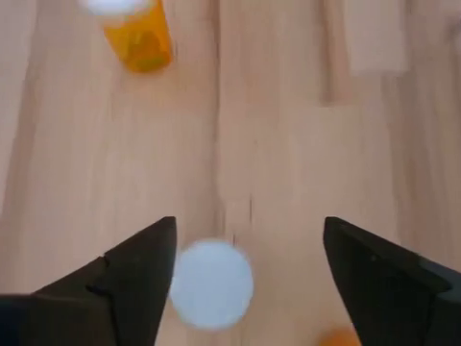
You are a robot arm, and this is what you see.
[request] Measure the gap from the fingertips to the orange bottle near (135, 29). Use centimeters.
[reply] About 13.7 centimetres.
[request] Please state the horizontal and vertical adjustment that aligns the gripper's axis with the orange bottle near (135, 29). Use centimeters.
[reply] 6.2 centimetres left, 7.1 centimetres up.
